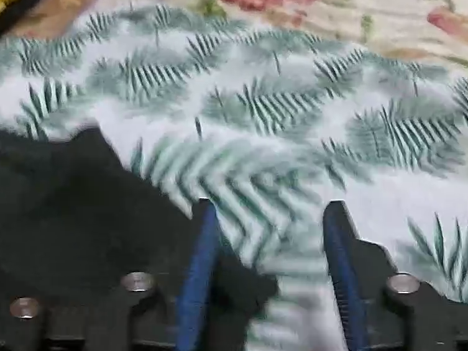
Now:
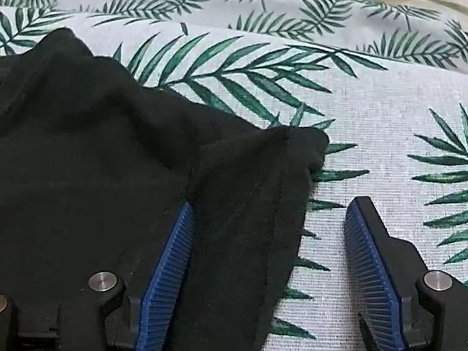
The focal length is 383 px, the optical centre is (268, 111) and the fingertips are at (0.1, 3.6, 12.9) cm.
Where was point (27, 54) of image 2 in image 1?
[58, 145]
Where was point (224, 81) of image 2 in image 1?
[230, 191]
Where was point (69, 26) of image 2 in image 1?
[96, 117]
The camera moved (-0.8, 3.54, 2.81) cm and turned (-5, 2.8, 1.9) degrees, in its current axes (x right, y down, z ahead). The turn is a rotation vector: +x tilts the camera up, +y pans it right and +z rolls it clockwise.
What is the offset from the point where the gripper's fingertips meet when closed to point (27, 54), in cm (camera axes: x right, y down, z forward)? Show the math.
Match in image 1: (58, 145)
Lens distortion: too large to triangulate
Depth by eye ≈ 16.8 cm
Right of the camera ≈ -12.4 cm
Down from the camera ≈ -2.9 cm
Offset = (right, down, depth) − fingertips = (-12.4, -2.9, 16.8) − (0.1, 3.6, 12.9) = (-12.5, -6.5, 3.9) cm
Between the fingers? no
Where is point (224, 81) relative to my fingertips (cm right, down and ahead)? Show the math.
Match in image 1: (230, 191)
Lens distortion: small
With the camera's turn undone = (230, 191) rotated by (5, -2.8, -1.9) degrees = (214, 159)
Parallax in y = 159 − 81 = 78 px
Pixels from centre = 159 − 111 = 48 px
Depth = (focal length × move down − pixels from centre × move ahead) ÷ parallax = (383 × 3.54 − 48 × 2.81) ÷ 78 = (1355.82 − 134.88) ÷ 78 = 1220.94 ÷ 78 = 15.7 cm
Right of the camera = (x − centre x) × depth ÷ focal length = (224 − 268) × 15.7 ÷ 383 = -1.8 cm
Down from the camera = (y − centre y) × depth ÷ focal length = (81 − 111) × 15.7 ÷ 383 = -1.2 cm
Offset = (right, down, depth) − fingertips = (-1.8, -1.2, 15.7) − (0.1, 3.6, 12.9) = (-1.9, -4.8, 2.8) cm
Between the fingers? no
